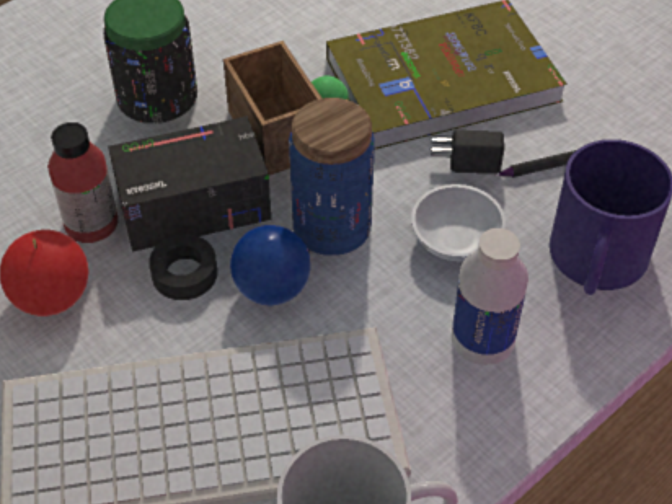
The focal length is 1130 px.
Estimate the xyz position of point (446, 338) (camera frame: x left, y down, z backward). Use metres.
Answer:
(-0.090, 0.071, -0.938)

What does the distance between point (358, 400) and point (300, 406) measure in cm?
4.5

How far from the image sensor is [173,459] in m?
0.85

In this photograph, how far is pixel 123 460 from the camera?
2.786 feet

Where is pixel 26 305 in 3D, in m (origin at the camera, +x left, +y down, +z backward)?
(0.249, 0.043, -0.914)

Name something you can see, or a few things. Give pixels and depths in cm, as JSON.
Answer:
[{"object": "book", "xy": [446, 72], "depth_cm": 110.1}]

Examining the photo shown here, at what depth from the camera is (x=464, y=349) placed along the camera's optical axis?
0.92 meters

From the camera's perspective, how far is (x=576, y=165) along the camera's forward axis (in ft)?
3.12

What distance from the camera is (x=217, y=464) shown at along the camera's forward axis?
851mm

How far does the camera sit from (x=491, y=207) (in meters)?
1.00

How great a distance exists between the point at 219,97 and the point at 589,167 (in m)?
0.37

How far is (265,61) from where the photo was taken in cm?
106.8

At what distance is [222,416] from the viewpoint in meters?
0.87

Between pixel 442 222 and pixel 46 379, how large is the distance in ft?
1.20

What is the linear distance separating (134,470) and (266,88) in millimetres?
416
